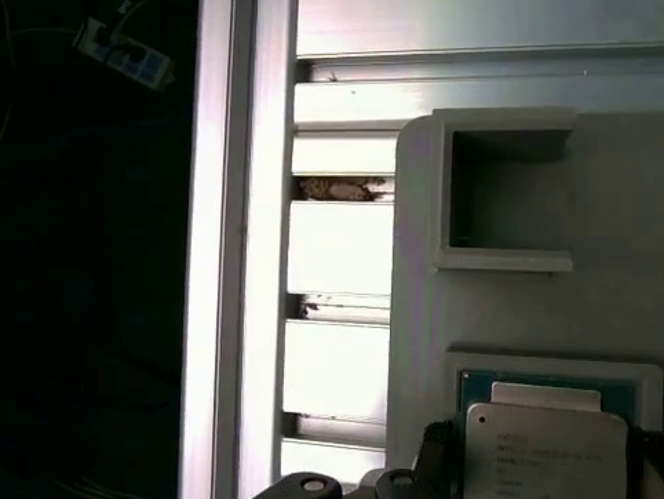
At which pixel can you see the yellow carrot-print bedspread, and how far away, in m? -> I'd need a view that shows the yellow carrot-print bedspread, and this one doesn't.
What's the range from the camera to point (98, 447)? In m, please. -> Approximately 1.049 m.
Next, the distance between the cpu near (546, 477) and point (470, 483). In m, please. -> My estimate is 0.020 m.
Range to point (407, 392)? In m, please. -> Point (407, 392) sits about 0.163 m away.
